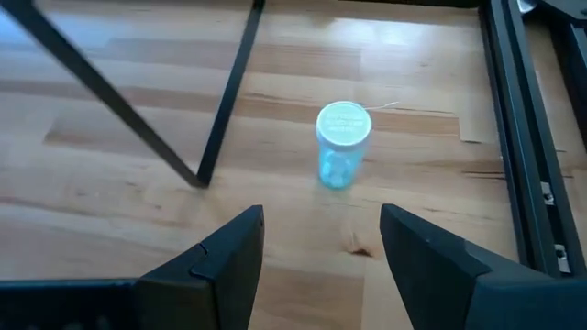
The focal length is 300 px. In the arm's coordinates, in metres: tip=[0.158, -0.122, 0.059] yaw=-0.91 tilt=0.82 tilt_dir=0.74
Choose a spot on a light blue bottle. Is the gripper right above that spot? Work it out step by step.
Light blue bottle: at (343, 122)
Going straight down, the gripper lands at: (328, 253)
Error right in the picture ~ 0.009 m
Error up in the picture ~ 0.051 m
Picture right, in the arm's axes = (cos(yaw), sin(yaw)) = (cos(-0.91), sin(-0.91)) = (0.614, -0.790)
Picture up, in the arm's axes = (-sin(yaw), cos(yaw)) = (0.790, 0.614)
Move = error right * picture right + error up * picture up = 0.009 * (0.614, -0.790) + 0.051 * (0.790, 0.614) = (0.046, 0.024) m
New position = tip + move = (0.158, -0.122) + (0.046, 0.024) = (0.204, -0.098) m
Length of the move = sqrt(0.046**2 + 0.024**2) = 0.052 m
Lined up (within 0.02 m)? 0.052 >= 0.02, so no
